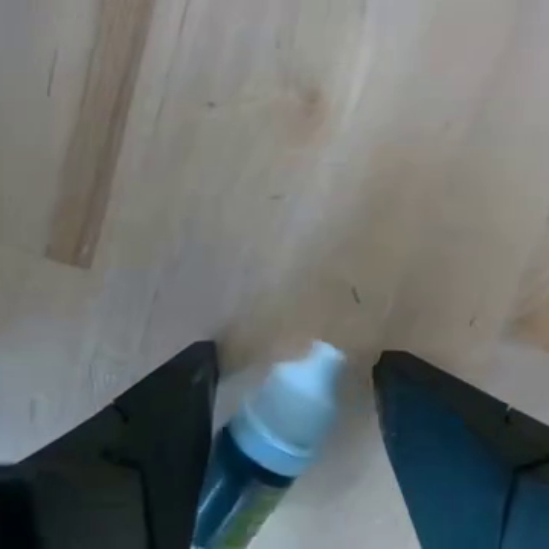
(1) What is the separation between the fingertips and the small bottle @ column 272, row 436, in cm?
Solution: About 1.6 centimeters from the small bottle @ column 272, row 436.
